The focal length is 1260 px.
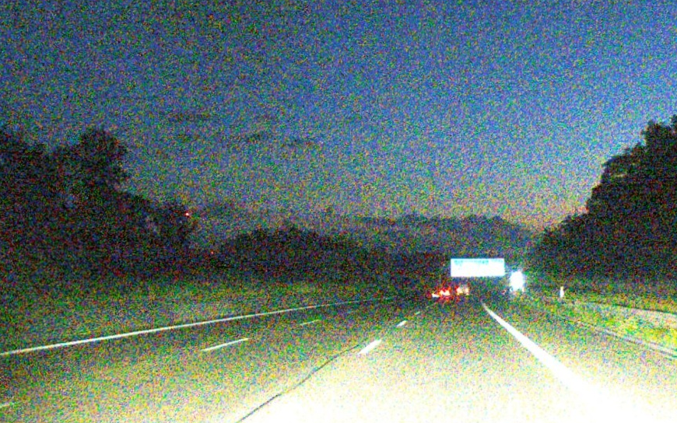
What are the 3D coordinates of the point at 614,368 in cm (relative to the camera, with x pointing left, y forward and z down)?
(-504, 2257, 273)

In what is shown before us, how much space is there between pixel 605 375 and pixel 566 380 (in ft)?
4.53

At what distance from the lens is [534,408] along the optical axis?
15.4 meters

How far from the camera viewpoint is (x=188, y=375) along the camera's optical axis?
21007 millimetres

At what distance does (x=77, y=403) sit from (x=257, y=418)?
10.3 feet

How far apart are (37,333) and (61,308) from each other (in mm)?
2307

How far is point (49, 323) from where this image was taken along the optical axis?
3297cm

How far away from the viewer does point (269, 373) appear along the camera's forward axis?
21.4 meters

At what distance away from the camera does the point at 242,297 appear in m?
61.8

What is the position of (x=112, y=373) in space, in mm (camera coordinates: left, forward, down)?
(3726, 21282, 2583)

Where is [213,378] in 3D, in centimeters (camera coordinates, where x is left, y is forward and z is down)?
(199, 2040, 256)

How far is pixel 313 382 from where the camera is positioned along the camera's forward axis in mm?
19262

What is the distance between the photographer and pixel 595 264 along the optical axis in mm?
72489

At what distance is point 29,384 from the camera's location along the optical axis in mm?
19293

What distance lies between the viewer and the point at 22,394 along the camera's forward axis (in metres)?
17.6
